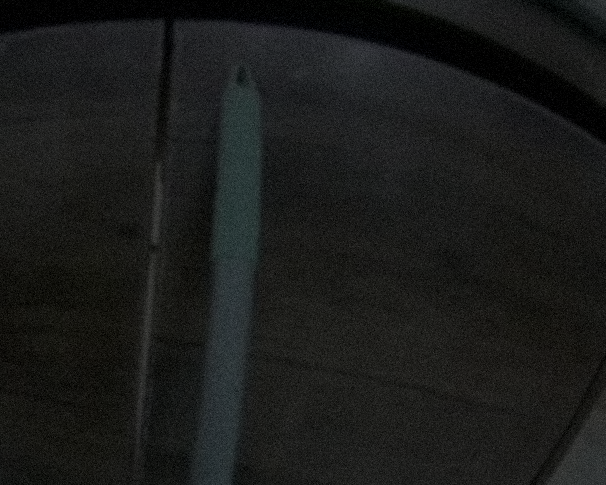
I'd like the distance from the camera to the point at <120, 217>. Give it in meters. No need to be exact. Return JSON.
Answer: {"value_m": 0.21}
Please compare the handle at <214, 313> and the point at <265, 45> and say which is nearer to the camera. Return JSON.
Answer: {"value": "handle at <214, 313>"}
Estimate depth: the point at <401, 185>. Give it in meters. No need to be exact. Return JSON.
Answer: {"value_m": 0.24}
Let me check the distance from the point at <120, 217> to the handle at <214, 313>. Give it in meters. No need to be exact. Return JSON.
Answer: {"value_m": 0.11}
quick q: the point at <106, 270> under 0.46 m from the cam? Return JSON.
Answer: {"value": true}
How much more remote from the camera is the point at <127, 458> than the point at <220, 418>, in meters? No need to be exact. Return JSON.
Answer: {"value_m": 0.10}
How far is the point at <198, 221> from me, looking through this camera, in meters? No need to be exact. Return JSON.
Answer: {"value_m": 0.22}
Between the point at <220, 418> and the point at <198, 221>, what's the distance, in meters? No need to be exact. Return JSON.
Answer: {"value_m": 0.13}
